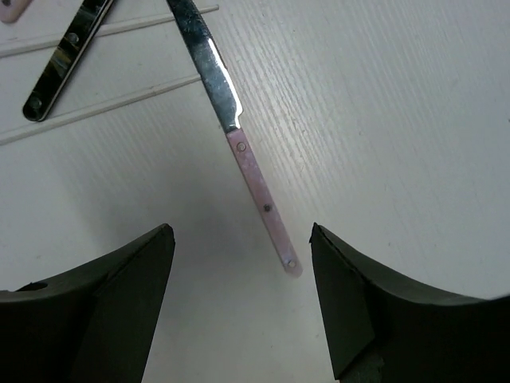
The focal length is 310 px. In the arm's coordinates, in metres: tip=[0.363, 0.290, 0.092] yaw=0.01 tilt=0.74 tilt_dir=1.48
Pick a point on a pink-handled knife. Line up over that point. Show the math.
Pink-handled knife: at (217, 80)
Going straight down, the gripper lands at: (237, 203)
Error right in the picture ~ -0.014 m
Error up in the picture ~ 0.084 m
Picture right, in the arm's axes = (cos(yaw), sin(yaw)) = (cos(0.01), sin(0.01)) = (1.000, 0.010)
Picture up, in the arm's axes = (-sin(yaw), cos(yaw)) = (-0.010, 1.000)
Move = error right * picture right + error up * picture up = -0.014 * (1.000, 0.010) + 0.084 * (-0.010, 1.000) = (-0.015, 0.084) m
Target = tip + move = (0.363, 0.290) + (-0.015, 0.084) = (0.348, 0.374) m
Length of the move = sqrt((-0.015)**2 + 0.084**2) = 0.085 m
Lined up to begin with (within 0.02 m)? 0.085 >= 0.02, so no
